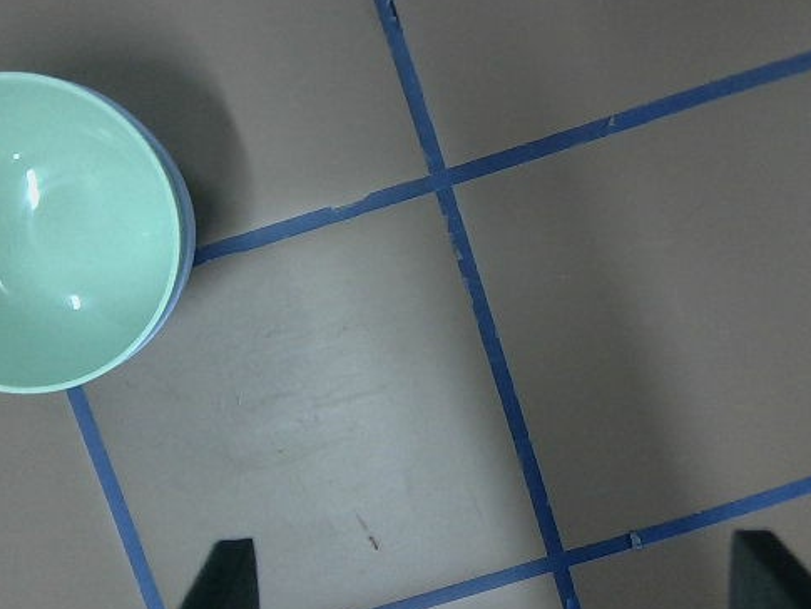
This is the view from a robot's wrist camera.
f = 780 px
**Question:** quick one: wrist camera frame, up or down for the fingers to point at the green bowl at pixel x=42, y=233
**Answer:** up

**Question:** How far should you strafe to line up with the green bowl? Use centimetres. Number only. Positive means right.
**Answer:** -22.7

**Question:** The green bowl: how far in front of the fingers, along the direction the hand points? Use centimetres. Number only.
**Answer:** 27.4

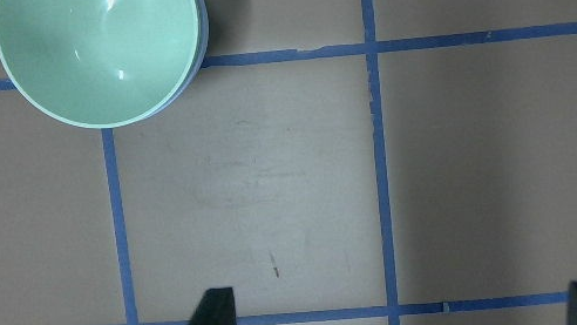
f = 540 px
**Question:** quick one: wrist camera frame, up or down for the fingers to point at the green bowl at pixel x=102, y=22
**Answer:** up

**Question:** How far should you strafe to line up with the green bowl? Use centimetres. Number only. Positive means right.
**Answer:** -22.8

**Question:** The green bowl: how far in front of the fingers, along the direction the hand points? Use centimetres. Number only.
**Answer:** 31.0

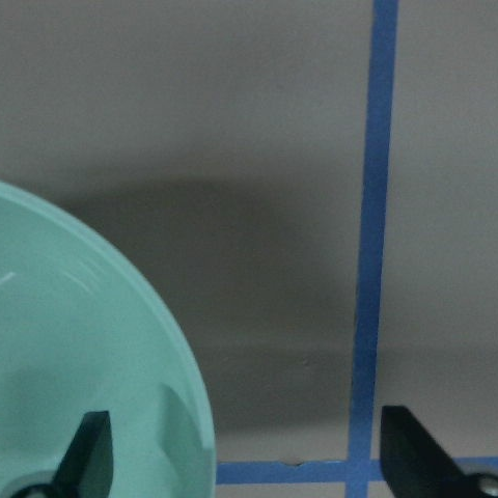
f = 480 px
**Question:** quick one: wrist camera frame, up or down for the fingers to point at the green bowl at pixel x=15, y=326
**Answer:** up

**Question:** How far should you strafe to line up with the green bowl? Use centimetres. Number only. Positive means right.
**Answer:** -8.2

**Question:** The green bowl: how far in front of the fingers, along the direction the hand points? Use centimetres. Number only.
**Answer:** 1.8

